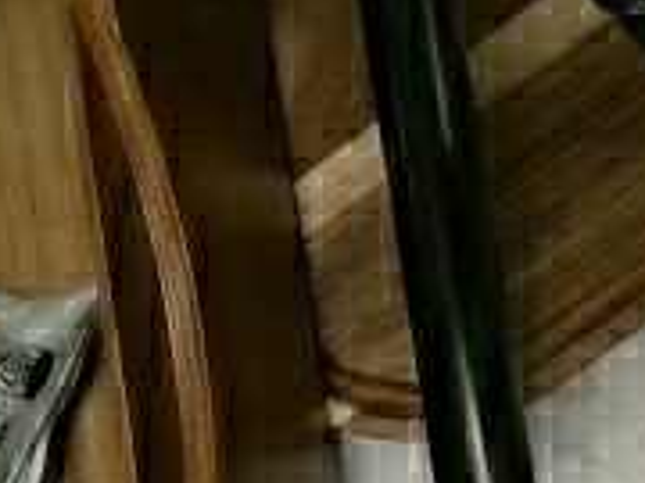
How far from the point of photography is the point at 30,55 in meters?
0.321

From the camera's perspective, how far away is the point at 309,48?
0.314 metres

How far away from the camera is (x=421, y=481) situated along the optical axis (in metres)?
0.303

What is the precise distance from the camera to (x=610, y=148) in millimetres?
289

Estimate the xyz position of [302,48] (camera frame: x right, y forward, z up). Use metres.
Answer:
(-0.005, 0.314, 0.054)

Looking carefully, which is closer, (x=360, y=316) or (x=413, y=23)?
(x=413, y=23)

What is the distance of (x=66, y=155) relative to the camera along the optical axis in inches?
12.42

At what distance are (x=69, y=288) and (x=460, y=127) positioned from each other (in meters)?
0.130

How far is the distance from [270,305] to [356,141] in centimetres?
6.0

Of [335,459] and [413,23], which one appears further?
[335,459]

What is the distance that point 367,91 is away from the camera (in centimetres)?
30.8

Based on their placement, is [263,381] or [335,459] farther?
[335,459]

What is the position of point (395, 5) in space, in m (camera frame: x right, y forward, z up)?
(0.016, 0.236, 0.050)

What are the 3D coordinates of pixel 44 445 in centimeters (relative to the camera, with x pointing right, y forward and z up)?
(-6.8, 28.8, -5.1)

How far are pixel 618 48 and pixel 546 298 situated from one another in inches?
2.76

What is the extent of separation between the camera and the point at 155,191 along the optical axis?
0.756ft

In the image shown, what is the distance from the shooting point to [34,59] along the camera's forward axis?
32.1 cm

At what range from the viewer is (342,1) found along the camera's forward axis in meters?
0.312

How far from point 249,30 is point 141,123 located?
0.257ft

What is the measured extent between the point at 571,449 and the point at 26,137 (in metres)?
0.171

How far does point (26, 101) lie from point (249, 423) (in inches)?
4.90
